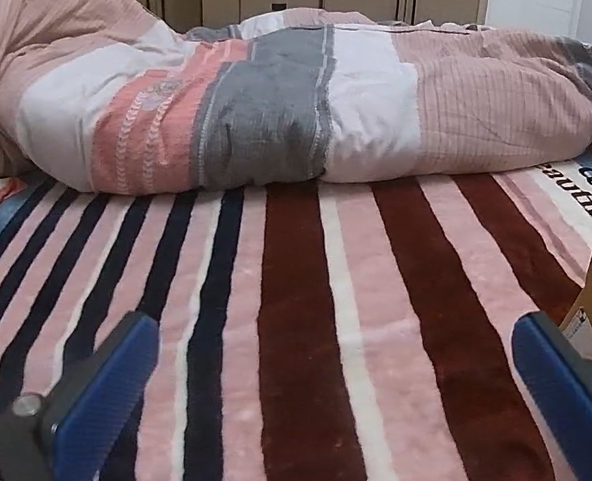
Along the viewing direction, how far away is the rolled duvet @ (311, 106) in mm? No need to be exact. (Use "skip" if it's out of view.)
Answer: 565 millimetres
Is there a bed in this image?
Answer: yes
